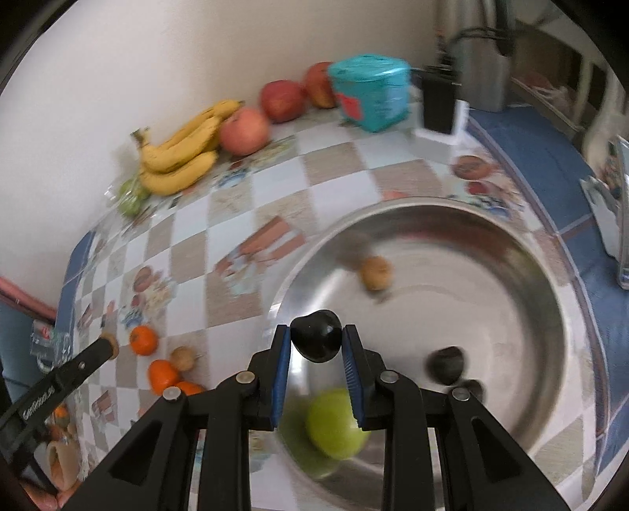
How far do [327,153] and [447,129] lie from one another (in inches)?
5.62

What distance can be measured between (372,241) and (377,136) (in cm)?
16.1

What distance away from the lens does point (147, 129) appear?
30.1 cm

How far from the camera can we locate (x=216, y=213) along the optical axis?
0.279 m

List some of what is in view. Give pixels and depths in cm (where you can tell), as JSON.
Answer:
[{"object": "dark plum", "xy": [316, 340], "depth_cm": 11.8}, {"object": "green apple", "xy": [336, 424], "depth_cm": 12.6}, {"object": "oranges", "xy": [163, 375], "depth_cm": 18.0}, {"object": "steel bowl", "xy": [523, 251]}, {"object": "small brown fruit", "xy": [376, 272], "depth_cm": 17.0}]

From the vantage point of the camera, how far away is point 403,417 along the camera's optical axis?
0.191ft

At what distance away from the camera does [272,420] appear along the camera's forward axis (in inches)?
2.60

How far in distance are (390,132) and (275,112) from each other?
0.171 metres

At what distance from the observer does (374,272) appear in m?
0.170

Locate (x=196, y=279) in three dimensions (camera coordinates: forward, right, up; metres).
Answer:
(0.249, -0.131, -0.010)

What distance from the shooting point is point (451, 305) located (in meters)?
0.162

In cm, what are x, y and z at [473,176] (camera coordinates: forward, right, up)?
(19.8, 16.7, 9.8)

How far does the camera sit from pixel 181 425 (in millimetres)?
56

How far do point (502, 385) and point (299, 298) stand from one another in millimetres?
175

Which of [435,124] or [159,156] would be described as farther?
[159,156]

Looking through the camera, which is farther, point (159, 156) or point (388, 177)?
point (159, 156)

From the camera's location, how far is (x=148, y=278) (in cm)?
28.1

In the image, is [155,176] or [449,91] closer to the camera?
[449,91]
